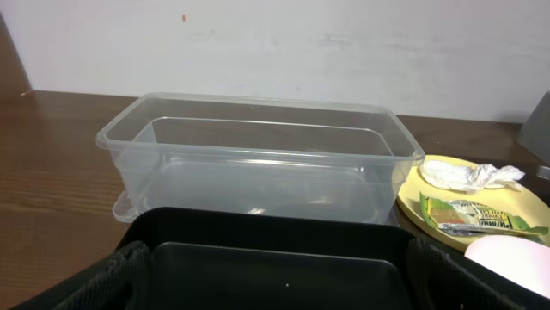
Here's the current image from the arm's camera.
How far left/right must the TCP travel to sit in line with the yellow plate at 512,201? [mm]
right 314 millimetres
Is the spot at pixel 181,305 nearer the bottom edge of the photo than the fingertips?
yes
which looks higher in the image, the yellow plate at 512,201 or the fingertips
the yellow plate at 512,201
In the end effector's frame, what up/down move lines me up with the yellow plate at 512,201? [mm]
down 145 millimetres
